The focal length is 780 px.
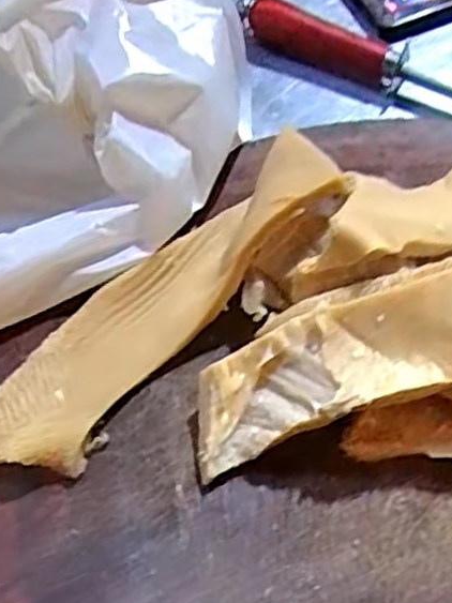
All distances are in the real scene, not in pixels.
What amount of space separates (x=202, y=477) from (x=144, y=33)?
22.4 centimetres

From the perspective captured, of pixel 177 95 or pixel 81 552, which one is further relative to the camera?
pixel 177 95

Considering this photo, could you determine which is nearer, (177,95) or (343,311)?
(343,311)

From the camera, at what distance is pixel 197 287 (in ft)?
1.24

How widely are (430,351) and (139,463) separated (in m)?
0.14

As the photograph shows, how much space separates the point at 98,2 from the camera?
43.2cm

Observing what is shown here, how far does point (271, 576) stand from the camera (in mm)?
321

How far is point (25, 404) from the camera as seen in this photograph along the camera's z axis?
1.156ft

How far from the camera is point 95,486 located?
347mm

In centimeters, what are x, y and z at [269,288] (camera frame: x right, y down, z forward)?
(2.1, -0.6, 38.1)

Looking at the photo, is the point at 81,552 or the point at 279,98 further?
the point at 279,98

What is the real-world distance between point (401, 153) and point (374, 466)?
0.611 ft

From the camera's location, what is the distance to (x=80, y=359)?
364mm

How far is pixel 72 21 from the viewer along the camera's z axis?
0.44 meters

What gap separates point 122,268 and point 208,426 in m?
0.10

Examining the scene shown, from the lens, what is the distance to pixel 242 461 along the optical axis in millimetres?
341

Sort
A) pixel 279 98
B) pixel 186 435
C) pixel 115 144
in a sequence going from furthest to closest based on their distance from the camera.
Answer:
pixel 279 98
pixel 115 144
pixel 186 435

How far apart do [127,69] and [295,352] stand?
0.561ft

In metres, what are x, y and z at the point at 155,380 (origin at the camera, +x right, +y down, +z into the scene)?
(-0.033, 0.038, 0.371)

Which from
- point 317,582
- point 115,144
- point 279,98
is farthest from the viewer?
point 279,98

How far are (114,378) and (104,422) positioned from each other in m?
0.02

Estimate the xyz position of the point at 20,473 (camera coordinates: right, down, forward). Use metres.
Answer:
(-0.091, 0.077, 0.346)

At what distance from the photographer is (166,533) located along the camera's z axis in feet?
1.09
